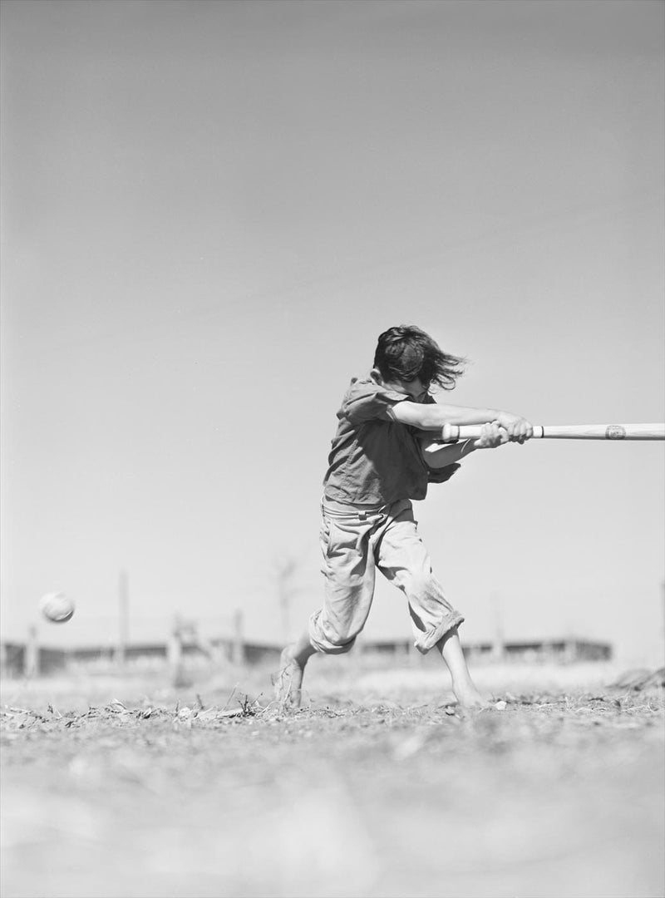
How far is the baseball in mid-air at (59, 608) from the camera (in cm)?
643.4
